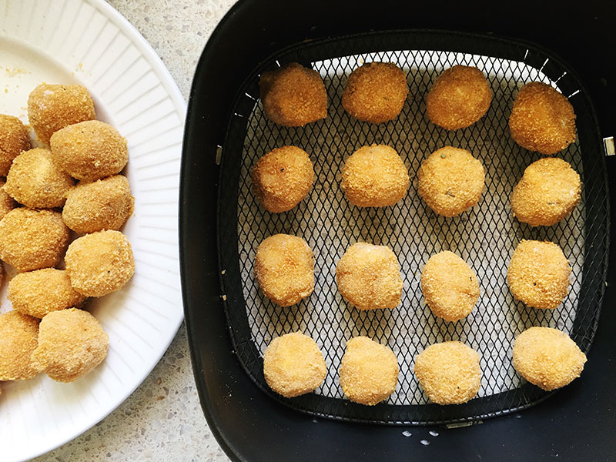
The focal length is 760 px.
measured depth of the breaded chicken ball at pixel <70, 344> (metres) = 0.36
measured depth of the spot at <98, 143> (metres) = 0.36
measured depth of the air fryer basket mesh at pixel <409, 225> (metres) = 0.39
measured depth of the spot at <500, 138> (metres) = 0.39
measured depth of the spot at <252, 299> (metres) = 0.39
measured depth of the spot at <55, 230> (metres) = 0.38
